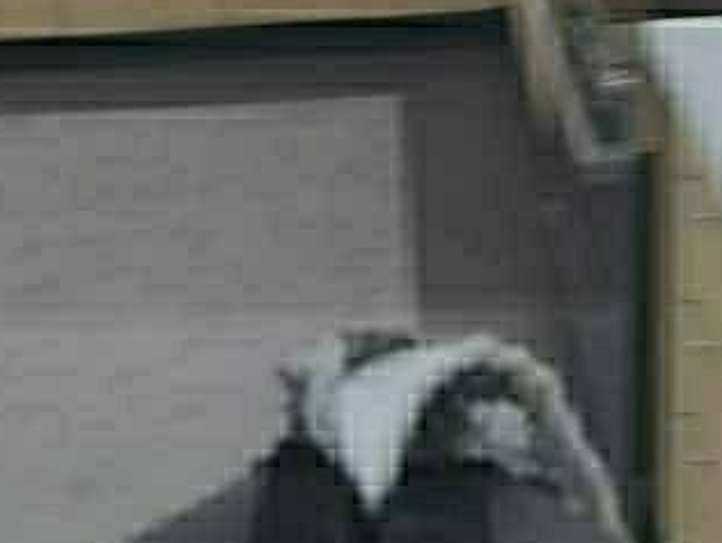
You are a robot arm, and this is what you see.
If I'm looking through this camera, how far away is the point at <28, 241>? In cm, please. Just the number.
278
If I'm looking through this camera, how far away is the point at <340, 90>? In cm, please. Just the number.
331
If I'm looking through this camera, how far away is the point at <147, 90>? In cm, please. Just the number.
339
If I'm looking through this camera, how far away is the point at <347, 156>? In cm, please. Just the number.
301
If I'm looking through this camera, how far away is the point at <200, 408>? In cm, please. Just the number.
226
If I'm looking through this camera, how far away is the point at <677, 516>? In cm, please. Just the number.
167
